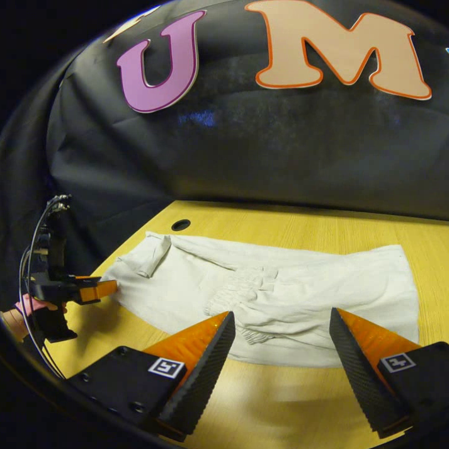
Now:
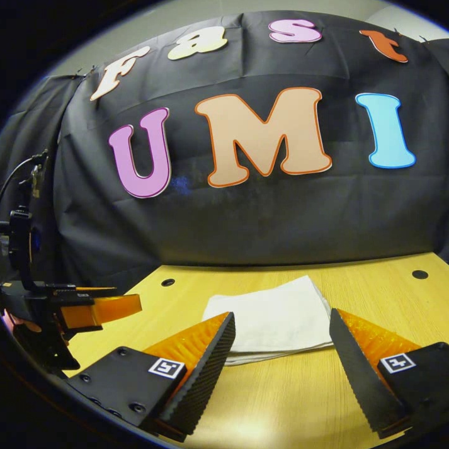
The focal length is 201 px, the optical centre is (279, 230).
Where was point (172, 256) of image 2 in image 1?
[189, 188]
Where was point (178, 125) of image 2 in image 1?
[216, 25]
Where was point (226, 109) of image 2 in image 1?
[292, 10]
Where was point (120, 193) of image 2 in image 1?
[123, 112]
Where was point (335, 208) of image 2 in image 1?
[428, 149]
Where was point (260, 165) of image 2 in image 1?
[340, 70]
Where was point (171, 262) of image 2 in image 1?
[188, 196]
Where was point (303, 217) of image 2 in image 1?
[387, 150]
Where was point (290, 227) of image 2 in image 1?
[368, 160]
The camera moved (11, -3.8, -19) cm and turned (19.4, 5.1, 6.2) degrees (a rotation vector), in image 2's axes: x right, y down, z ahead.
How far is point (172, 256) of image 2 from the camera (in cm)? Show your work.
In image 1: (189, 188)
Lens distortion: too large to triangulate
Depth by eye ~ 74.0 cm
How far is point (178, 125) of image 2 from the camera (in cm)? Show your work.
In image 1: (216, 25)
Lens distortion: too large to triangulate
Depth by eye ~ 49.9 cm
